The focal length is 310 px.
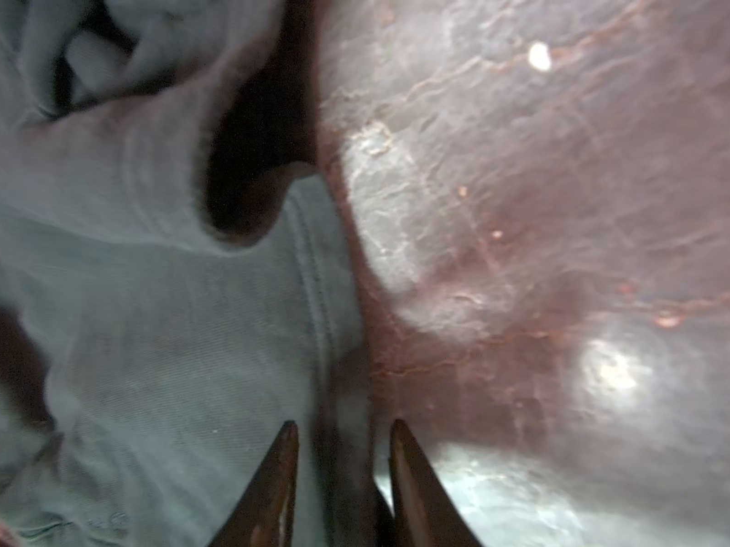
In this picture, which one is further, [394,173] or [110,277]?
[110,277]

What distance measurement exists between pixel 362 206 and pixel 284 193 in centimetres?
2.5

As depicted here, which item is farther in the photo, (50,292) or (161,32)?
(50,292)

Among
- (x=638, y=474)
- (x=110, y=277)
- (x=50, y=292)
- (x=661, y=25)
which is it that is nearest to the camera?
(x=661, y=25)

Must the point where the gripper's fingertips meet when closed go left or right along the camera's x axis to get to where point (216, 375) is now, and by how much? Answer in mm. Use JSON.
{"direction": "left", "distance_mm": 47}

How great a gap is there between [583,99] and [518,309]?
0.049 meters

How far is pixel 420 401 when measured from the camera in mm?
106

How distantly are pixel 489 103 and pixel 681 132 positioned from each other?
0.039m

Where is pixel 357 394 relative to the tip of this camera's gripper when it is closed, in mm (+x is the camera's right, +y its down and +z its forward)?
(6, -10, 8)

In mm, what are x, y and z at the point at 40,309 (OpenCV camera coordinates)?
(-177, 19, 153)

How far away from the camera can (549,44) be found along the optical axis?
0.242 feet

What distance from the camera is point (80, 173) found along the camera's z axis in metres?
0.077

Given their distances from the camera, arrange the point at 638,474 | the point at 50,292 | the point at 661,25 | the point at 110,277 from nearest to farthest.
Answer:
the point at 661,25 < the point at 638,474 < the point at 110,277 < the point at 50,292

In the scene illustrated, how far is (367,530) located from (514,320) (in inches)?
2.97

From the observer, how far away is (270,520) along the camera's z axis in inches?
2.42

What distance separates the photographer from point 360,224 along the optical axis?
10.0 centimetres

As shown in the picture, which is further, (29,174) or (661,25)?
(29,174)

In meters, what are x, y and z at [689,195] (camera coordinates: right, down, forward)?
(0.069, -0.016, 0.072)

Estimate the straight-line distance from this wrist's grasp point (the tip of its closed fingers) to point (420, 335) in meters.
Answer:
0.040

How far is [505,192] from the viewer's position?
84 mm

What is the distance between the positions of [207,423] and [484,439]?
10.1 cm

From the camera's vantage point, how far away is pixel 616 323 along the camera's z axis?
0.082 meters

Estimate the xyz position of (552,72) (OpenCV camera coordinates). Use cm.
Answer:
(4.3, -4.4, 7.5)

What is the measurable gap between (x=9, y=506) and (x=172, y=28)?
0.305 m

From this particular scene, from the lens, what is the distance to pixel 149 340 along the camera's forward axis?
118mm

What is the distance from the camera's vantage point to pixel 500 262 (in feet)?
0.288

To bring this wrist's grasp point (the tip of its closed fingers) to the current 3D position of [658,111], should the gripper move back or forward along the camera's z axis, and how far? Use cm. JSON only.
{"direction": "back", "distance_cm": 2.5}
